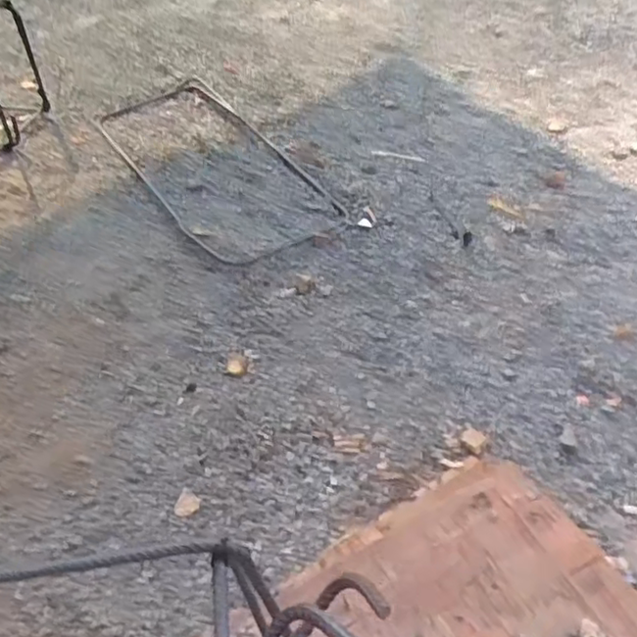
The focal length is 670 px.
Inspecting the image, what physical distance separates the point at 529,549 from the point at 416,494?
0.146m

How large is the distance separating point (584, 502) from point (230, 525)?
0.436 metres

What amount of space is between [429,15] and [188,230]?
39.66 inches

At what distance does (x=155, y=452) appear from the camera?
90.7 cm

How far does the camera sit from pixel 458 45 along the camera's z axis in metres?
1.707

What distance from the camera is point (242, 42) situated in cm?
163.5

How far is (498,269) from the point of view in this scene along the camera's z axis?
3.707ft

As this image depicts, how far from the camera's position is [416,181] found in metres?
1.288

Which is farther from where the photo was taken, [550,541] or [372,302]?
[372,302]

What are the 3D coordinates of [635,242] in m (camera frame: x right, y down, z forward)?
(0.551, -0.132, 1.165)

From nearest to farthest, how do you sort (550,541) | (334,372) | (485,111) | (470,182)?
(550,541)
(334,372)
(470,182)
(485,111)

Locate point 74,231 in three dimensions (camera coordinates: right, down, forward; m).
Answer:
(-0.443, -0.158, 1.220)

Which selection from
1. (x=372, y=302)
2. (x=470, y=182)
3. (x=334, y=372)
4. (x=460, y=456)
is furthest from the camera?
(x=470, y=182)

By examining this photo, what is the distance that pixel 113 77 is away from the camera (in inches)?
61.52

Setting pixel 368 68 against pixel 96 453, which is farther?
pixel 368 68

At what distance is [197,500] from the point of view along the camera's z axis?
33.42 inches

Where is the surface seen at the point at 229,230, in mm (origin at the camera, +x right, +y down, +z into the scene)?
(-160, -158, 1209)

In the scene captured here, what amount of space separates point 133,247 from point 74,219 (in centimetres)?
14.4

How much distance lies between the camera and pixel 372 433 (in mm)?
902

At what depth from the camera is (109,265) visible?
116.4 centimetres

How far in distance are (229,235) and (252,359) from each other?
11.31 inches

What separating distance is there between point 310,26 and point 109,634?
4.669 ft

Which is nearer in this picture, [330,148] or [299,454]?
[299,454]
